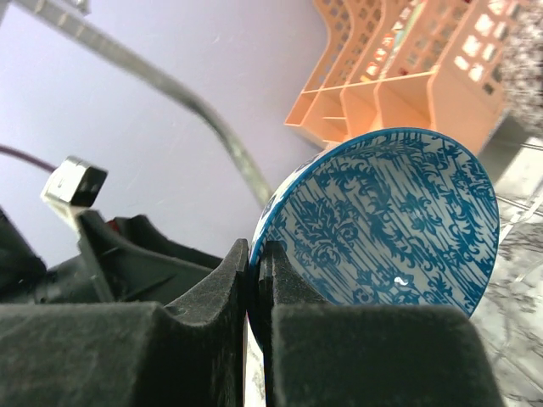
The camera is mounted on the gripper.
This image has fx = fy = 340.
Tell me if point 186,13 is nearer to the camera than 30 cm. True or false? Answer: False.
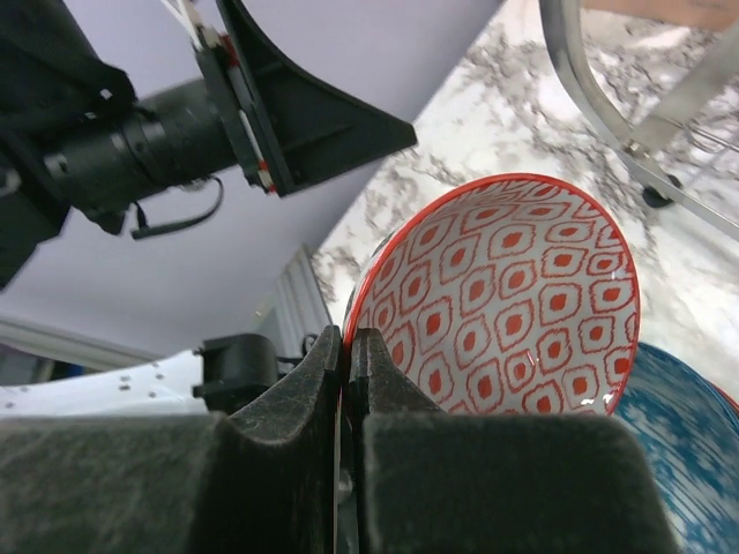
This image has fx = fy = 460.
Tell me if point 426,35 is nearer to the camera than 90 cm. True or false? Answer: True.
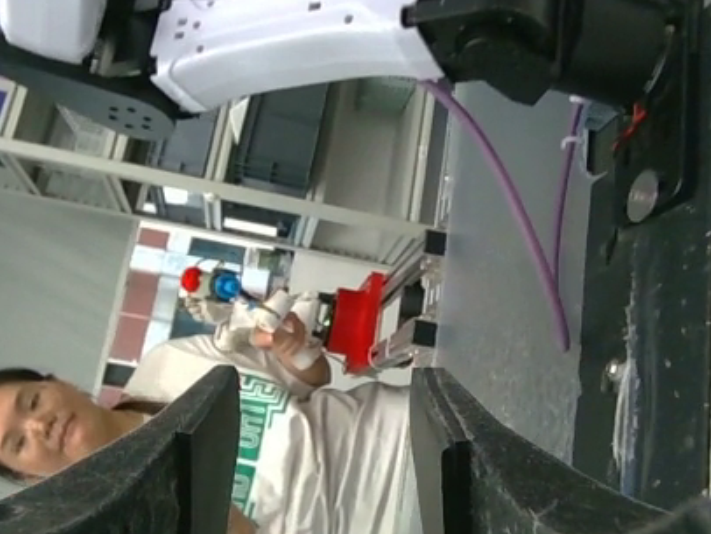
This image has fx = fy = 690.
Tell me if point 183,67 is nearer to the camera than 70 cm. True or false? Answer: True.
